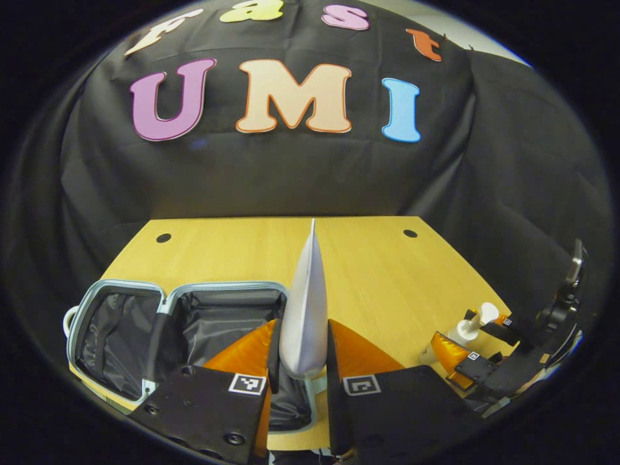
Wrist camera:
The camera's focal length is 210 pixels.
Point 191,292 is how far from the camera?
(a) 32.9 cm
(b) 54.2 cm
a
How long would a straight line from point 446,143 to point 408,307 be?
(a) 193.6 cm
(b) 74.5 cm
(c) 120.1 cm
b
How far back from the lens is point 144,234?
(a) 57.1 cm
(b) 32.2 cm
a
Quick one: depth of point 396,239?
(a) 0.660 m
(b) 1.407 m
a
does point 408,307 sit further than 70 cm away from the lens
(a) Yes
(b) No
b
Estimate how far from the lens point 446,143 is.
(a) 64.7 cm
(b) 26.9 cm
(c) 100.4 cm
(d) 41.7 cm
a
